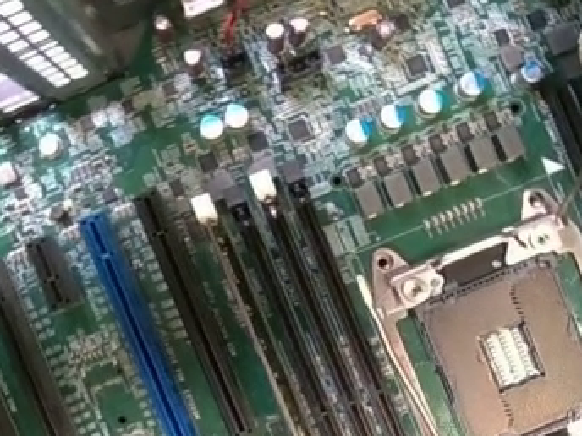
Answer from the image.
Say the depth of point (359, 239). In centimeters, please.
23.7
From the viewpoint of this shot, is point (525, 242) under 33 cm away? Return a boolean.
true
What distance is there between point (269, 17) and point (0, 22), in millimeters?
100
